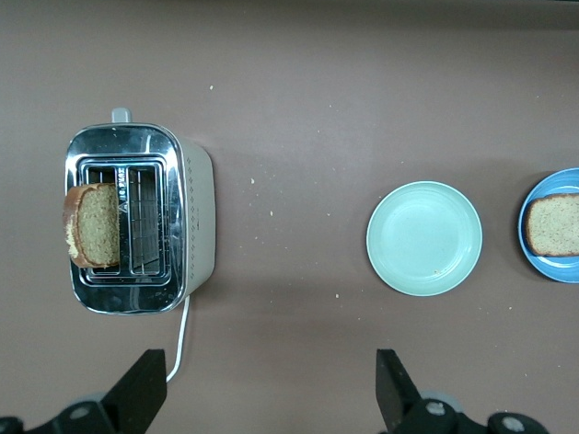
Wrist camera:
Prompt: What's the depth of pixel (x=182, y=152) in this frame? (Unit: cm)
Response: About 46.7 cm from the camera.

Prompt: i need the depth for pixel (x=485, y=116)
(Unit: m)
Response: Looks like 0.614 m.

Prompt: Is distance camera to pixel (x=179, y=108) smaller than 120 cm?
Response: yes

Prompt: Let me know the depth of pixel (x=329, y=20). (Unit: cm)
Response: The camera is 61.4 cm from pixel (x=329, y=20).

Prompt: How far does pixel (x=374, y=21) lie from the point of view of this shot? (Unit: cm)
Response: I'd say 61.2 cm.

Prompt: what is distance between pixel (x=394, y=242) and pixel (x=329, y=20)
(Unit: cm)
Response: Straight line: 40.0 cm.

